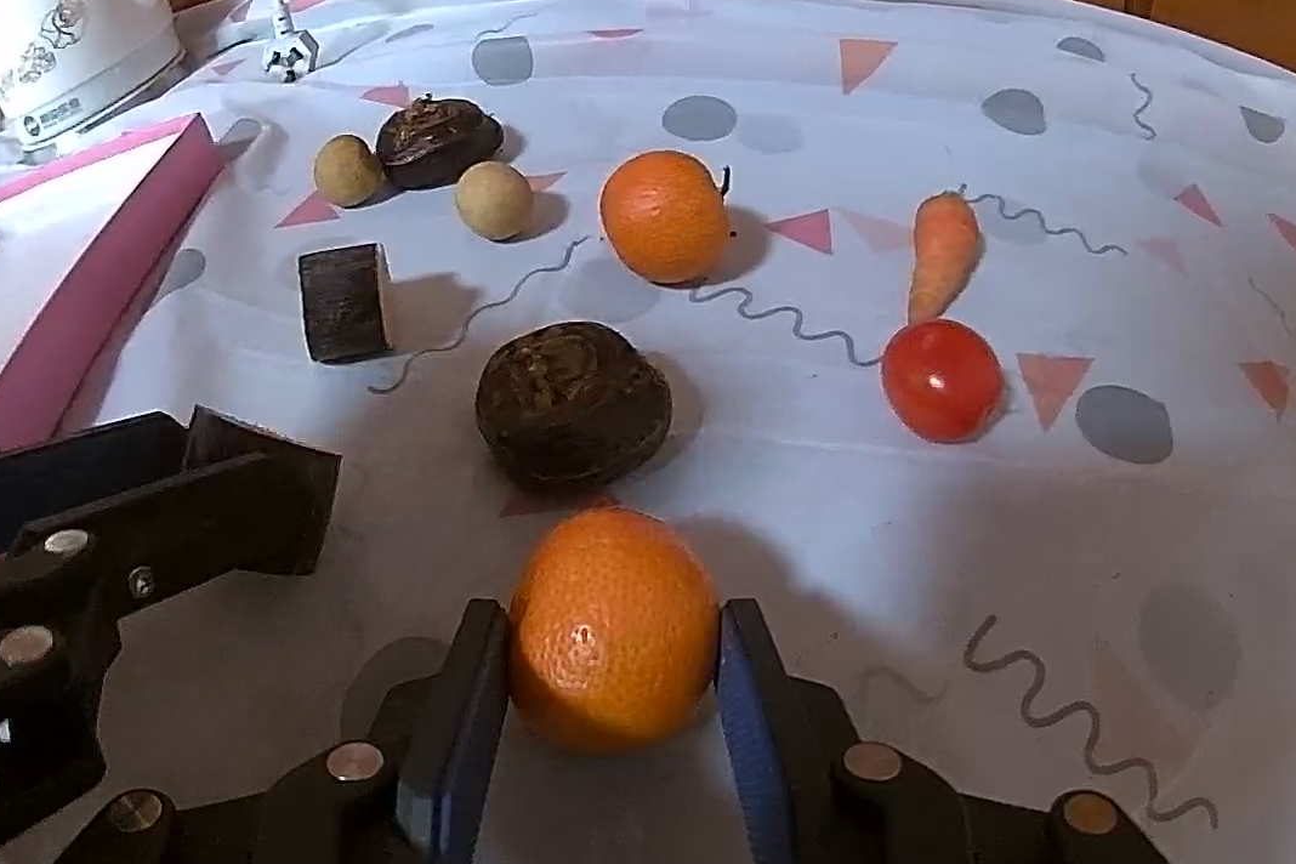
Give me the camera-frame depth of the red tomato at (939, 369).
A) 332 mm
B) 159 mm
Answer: B
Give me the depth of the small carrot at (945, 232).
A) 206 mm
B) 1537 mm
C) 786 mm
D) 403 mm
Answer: A
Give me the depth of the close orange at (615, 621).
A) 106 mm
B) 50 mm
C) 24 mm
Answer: A
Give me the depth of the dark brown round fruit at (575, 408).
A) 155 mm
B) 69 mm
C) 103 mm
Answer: A
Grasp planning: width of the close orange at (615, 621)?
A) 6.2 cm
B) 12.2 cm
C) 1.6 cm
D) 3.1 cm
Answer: D
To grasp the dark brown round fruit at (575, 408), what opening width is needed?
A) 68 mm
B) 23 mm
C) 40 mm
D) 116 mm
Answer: C
